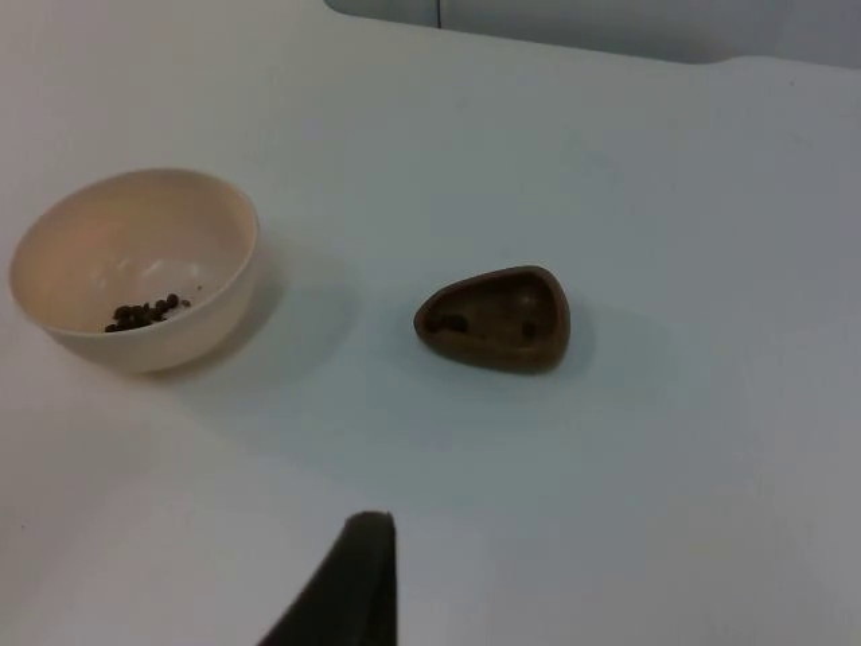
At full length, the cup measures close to 9 cm.
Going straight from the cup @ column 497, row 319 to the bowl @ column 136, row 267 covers 25 cm.
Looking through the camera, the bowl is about 55 cm away.
